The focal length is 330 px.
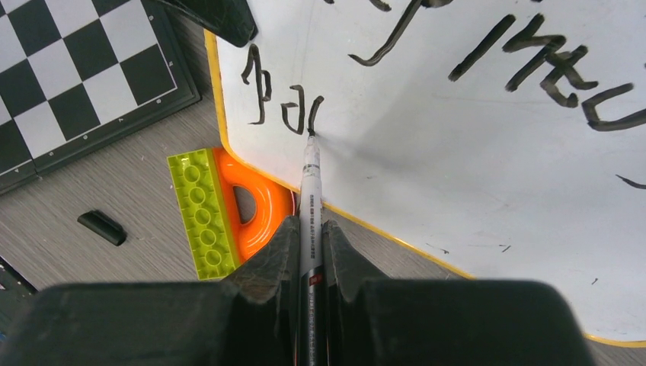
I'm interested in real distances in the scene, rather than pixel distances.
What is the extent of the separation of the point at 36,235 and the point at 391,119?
1.125 feet

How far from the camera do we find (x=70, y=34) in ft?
0.818

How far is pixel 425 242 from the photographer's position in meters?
0.219

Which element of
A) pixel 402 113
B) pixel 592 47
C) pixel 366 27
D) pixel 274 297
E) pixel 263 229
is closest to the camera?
pixel 274 297

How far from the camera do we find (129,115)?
0.252 metres

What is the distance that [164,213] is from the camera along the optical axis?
282 millimetres

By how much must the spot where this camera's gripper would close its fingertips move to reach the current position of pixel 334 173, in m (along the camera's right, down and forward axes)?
(0.012, -0.026, 0.049)

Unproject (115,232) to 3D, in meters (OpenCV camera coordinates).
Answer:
(-0.177, 0.039, 0.284)

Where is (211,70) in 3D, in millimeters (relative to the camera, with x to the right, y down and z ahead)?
(-56, -60, 170)

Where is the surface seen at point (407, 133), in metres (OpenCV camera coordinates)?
(0.039, -0.024, 0.146)

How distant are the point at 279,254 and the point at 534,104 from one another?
98mm

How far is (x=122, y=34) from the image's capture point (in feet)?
0.801

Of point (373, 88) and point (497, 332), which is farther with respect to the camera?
point (373, 88)

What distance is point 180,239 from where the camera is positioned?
0.929ft

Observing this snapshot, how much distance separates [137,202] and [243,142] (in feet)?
0.441

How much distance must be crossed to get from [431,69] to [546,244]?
0.116 metres

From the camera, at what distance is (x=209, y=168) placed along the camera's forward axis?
0.235m

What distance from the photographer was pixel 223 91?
18.2 cm

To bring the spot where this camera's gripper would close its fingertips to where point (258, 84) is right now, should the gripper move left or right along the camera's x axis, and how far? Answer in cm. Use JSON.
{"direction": "left", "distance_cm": 2.7}

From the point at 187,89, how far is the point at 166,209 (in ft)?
0.342

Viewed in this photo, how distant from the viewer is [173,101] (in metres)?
0.246

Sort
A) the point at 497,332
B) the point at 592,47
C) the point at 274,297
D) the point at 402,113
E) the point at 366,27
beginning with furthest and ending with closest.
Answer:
the point at 402,113 > the point at 366,27 > the point at 592,47 > the point at 274,297 > the point at 497,332

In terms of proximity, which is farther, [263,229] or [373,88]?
[263,229]

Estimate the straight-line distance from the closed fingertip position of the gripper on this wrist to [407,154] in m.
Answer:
0.057

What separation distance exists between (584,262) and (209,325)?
0.640 ft

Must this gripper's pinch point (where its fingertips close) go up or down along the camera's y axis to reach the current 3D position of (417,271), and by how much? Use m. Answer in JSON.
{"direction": "down", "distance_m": 0.048}

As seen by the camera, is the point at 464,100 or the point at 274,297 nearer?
the point at 274,297
